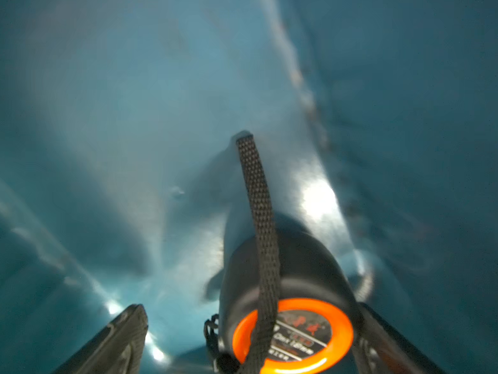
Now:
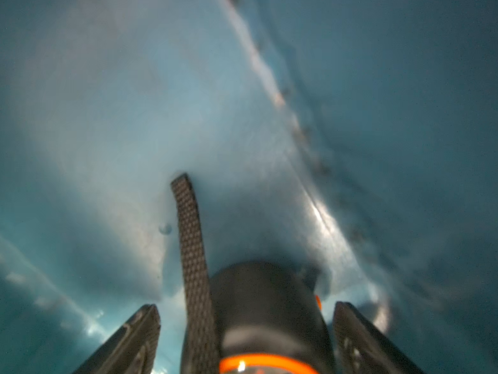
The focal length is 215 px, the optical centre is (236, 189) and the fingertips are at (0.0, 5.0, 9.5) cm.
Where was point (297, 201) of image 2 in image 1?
[301, 174]
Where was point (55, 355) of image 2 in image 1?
[61, 306]
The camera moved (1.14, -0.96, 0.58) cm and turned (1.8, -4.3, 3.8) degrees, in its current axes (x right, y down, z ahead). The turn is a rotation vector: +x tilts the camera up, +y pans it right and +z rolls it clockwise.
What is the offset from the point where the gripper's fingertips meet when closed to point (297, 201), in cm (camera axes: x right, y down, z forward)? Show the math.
Match in image 1: (301, 174)
Lens distortion: small, but non-square pixels can throw off triangulation
Depth by eye: about 8.7 cm
Right of the camera = (x - centre x) * depth / focal length = (297 - 236) * 8.7 / 215 = 2.5 cm
Down from the camera = (y - centre y) * depth / focal length = (201 - 189) * 8.7 / 215 = 0.5 cm
From the fingertips = (right, down, depth) - fingertips = (2.5, 0.5, 8.7) - (0.0, 5.0, 9.5) = (2.5, -4.5, -0.8) cm
Between the fingers? no
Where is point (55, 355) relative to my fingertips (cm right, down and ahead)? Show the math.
Match in image 1: (61, 306)
Lens distortion: small
With the camera's turn undone = (61, 306) rotated by (-1.8, 4.3, -3.8) degrees = (91, 319)
Shift in x = 91 - 55 = 36 px
Pixels from centre = 91 - 236 = -145 px
Depth = (focal length * move right - pixels from centre * move ahead) / shift = (215 * 1.14 - (-145) * 0.58) / 36 = (245.1 - (-84.1)) / 36 = 329.2 / 36 = 9.1 cm
Right of the camera: about -7.8 cm
Down from the camera: about 6.6 cm
From the fingertips = (right, down, depth) - fingertips = (-7.8, 6.6, 9.1) - (0.0, 5.0, 9.5) = (-7.8, 1.6, -0.4) cm
Between the fingers? no
